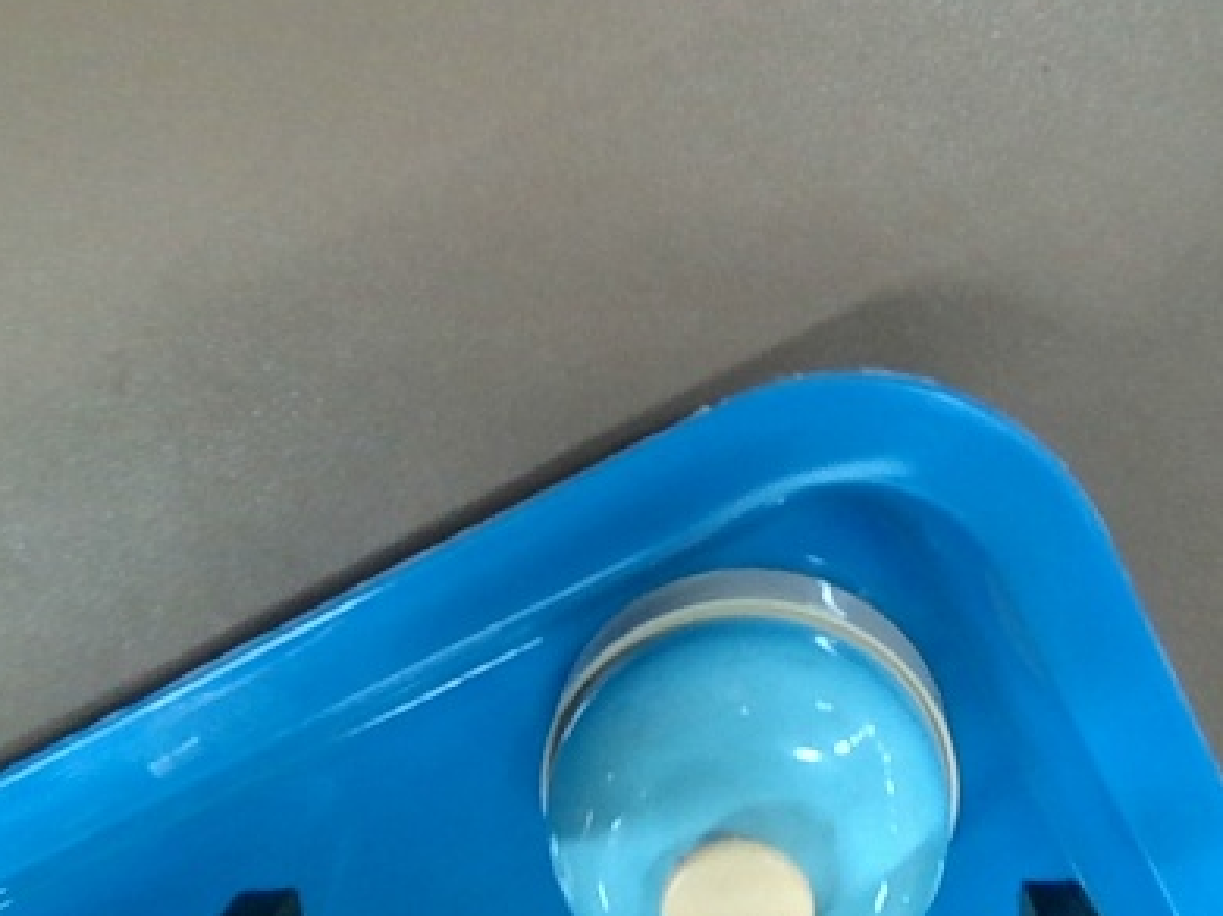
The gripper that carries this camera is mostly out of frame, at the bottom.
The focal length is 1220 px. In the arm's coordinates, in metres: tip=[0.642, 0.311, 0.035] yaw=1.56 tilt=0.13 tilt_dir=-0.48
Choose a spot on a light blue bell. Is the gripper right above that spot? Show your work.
Light blue bell: at (751, 785)
Where the gripper would land: (661, 908)
Error right in the picture ≈ 0.013 m
Error up in the picture ≈ 0.017 m
Picture right, in the arm's axes = (cos(yaw), sin(yaw)) = (cos(1.56), sin(1.56)) = (0.011, 1.000)
Picture up, in the arm's axes = (-sin(yaw), cos(yaw)) = (-1.000, 0.011)
Move = error right · picture right + error up · picture up = 0.013 · (0.011, 1.000) + 0.017 · (-1.000, 0.011) = (-0.017, 0.013) m
New position = tip + move = (0.642, 0.311) + (-0.017, 0.013) = (0.625, 0.324) m
Length of the move = √((-0.017)² + 0.013²) = 0.021 m
Lined up (within 0.02 m)? 0.021 ≥ 0.02, so no
